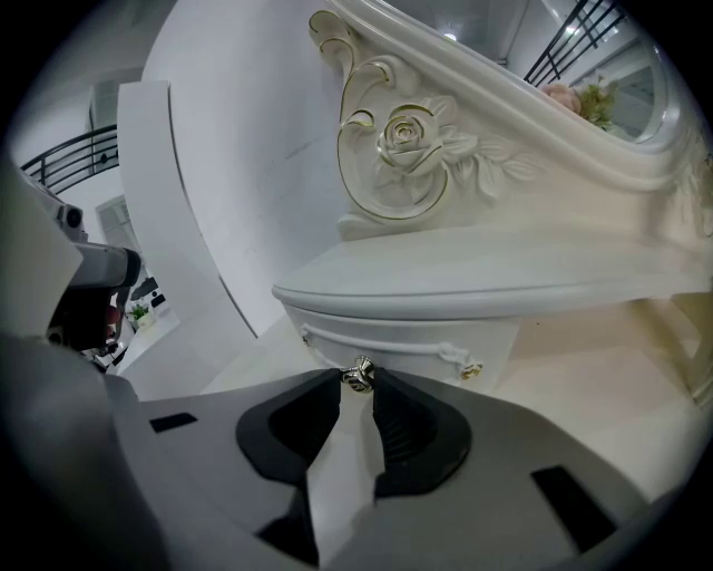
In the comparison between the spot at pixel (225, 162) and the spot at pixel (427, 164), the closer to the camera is the spot at pixel (427, 164).
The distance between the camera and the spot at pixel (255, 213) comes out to 34 cm.
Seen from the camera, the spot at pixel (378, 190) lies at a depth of 17 cm.
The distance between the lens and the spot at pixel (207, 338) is 58 cm.
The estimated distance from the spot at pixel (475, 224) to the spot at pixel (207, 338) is 94 cm.
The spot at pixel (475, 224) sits 15 cm from the camera.
